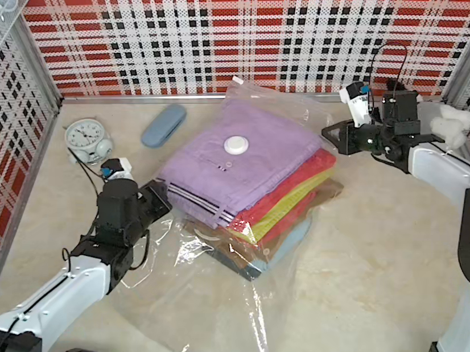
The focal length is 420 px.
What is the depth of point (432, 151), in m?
0.68
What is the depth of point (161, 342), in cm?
79.8
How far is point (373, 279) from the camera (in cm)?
90.0
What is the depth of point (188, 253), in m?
0.82
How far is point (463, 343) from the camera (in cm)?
60.8
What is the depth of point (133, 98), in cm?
129.2
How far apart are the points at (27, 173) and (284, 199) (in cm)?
72.0
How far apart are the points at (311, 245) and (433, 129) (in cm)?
41.8
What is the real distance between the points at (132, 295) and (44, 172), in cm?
43.8
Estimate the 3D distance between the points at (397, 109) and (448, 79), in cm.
57.8
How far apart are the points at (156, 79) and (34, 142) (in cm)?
38.6
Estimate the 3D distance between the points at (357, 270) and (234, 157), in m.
0.37
